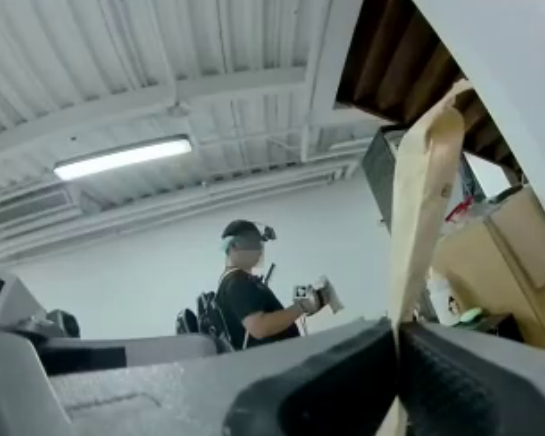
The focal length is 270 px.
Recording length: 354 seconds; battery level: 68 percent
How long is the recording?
The recording is 354 seconds long.

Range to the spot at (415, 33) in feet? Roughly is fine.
5 ft

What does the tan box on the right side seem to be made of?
Cardboard

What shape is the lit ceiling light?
A long, narrow rectangle

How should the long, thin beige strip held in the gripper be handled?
Grip it gently so it doesn't tear or crease

